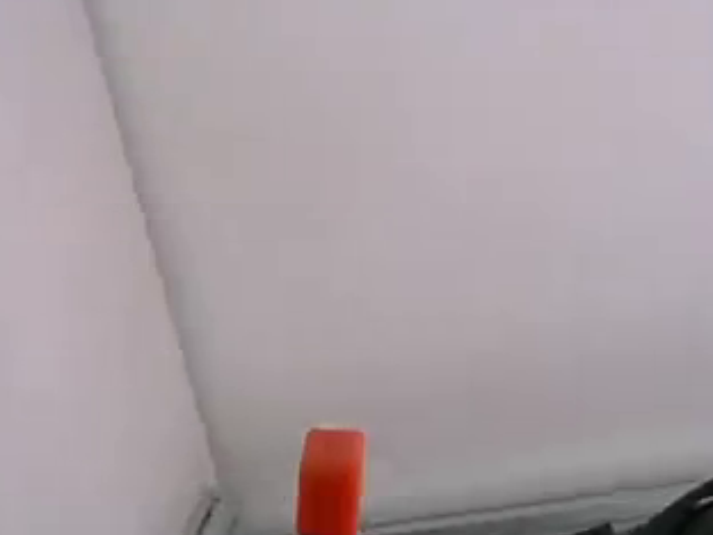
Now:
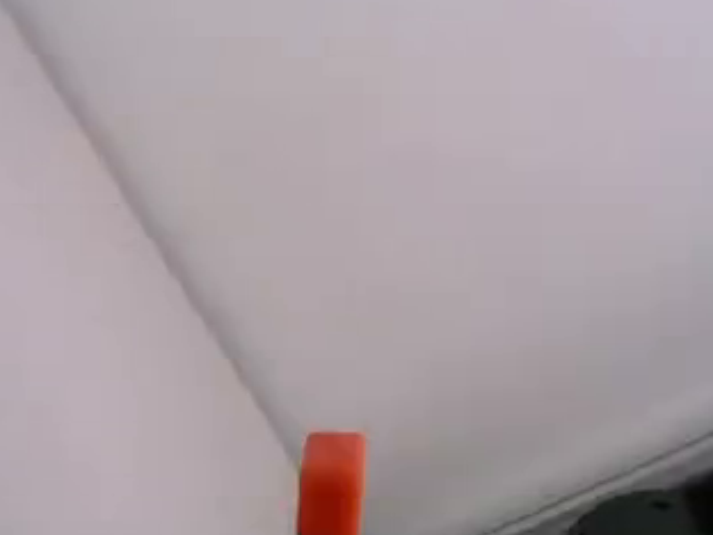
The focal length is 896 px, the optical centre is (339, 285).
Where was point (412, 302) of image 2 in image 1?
[361, 290]
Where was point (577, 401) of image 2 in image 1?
[486, 431]
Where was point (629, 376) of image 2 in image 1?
[543, 422]
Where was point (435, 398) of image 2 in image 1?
[353, 389]
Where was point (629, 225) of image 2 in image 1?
[589, 280]
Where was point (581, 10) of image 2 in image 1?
[611, 63]
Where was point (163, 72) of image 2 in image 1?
out of view
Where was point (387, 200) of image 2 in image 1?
[369, 184]
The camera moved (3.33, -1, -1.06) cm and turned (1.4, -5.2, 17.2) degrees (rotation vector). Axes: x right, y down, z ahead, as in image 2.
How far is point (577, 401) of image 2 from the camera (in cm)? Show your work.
Same point in image 1: (486, 431)
Lens distortion: small
With the camera's turn undone = (486, 431) rotated by (-1.4, 5.2, -17.2) degrees = (612, 393)
Parallax in x = 612 - 577 = 35 px
Pixels from centre = 612 - 339 = 273 px
Depth = (focal length * move right - pixels from centre * move ahead) / parallax = (896 * 3.33 - 273 * (-1.06)) / 35 = (2983.68 - (-289.38)) / 35 = 3273.06 / 35 = 93.5 cm
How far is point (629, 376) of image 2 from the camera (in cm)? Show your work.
Same point in image 1: (543, 422)
Lens distortion: small
With the camera's turn undone = (543, 422) rotated by (-1.4, 5.2, -17.2) degrees = (666, 367)
Parallax in x = 666 - 629 = 37 px
Pixels from centre = 666 - 339 = 327 px
Depth = (focal length * move right - pixels from centre * move ahead) / parallax = (896 * 3.33 - 327 * (-1.06)) / 37 = (2983.68 - (-346.62)) / 37 = 3330.3 / 37 = 90.0 cm
